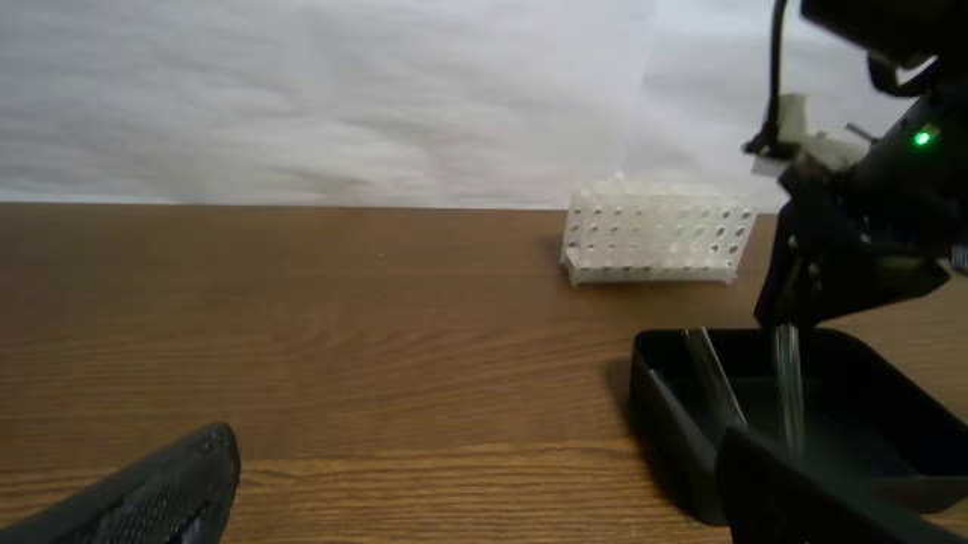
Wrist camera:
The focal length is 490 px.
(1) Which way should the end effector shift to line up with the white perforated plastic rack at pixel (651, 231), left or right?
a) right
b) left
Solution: a
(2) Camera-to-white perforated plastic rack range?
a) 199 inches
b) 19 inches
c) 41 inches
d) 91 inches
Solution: b
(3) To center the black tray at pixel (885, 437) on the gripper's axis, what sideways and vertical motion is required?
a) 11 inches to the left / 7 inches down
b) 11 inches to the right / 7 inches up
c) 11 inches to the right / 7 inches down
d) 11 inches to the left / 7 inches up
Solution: c
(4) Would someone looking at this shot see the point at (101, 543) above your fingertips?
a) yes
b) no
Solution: b
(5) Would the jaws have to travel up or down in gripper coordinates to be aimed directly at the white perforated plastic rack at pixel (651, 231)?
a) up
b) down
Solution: b
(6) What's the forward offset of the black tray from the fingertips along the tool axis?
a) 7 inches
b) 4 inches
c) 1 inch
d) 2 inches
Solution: a
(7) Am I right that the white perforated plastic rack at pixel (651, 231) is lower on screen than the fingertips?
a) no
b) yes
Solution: a
